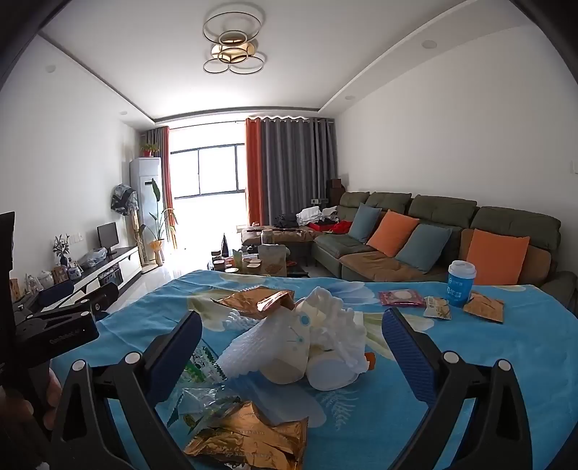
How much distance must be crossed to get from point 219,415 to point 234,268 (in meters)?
1.174

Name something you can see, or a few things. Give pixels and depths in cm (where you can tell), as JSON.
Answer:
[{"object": "gold wrapper", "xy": [253, 438], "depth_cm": 11.6}, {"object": "cluttered coffee table", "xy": [253, 260], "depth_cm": 126.4}, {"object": "blue paper cup", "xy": [461, 284], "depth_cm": 30.8}, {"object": "green sofa", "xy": [444, 211], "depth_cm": 140.8}, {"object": "blue flowered cloth", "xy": [470, 358]}]

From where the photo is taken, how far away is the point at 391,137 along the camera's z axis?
85.81 inches

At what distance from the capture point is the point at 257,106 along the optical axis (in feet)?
9.863

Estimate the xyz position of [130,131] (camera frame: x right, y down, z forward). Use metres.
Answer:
(-2.646, -1.976, 2.545)

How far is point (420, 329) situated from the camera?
278 millimetres

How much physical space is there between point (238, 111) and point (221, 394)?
3803mm

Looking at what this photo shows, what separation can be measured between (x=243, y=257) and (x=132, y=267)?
196.9 cm

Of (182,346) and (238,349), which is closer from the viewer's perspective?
(182,346)

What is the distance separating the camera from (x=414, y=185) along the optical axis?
194.9 centimetres

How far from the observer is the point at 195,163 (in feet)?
11.617

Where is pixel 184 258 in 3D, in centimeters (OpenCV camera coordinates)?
(-172.7, 12.7, 331.5)

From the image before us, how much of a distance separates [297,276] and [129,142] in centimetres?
353.1

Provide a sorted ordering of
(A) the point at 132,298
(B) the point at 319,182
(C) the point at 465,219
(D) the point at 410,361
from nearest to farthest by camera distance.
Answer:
(D) the point at 410,361, (C) the point at 465,219, (A) the point at 132,298, (B) the point at 319,182

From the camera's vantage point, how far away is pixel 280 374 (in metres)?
0.194

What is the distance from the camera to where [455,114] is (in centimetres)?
121.6

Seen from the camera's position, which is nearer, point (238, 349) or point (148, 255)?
point (238, 349)

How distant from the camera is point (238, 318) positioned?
314 mm
